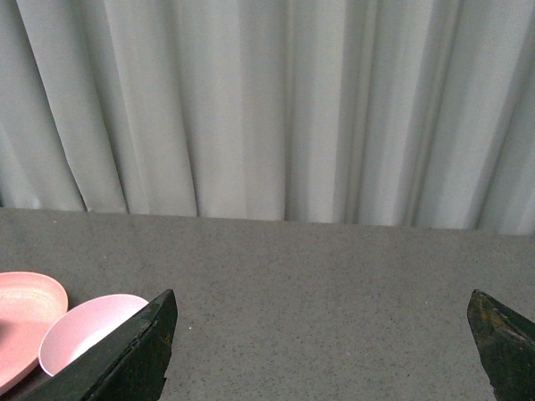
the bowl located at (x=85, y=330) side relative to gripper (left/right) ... Left.
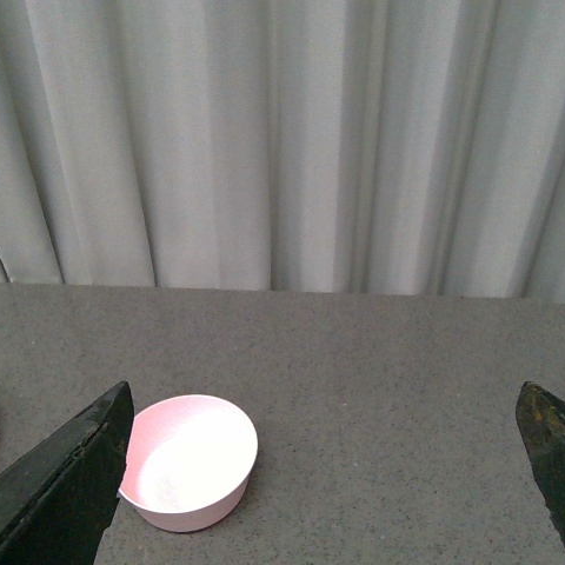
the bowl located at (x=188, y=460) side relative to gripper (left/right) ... Left.
